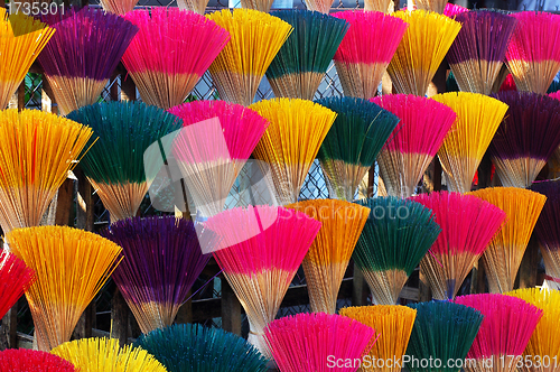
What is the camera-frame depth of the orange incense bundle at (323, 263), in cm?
290.8
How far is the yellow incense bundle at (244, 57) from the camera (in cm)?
308.5
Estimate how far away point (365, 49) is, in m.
3.237
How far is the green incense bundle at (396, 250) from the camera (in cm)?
296.3
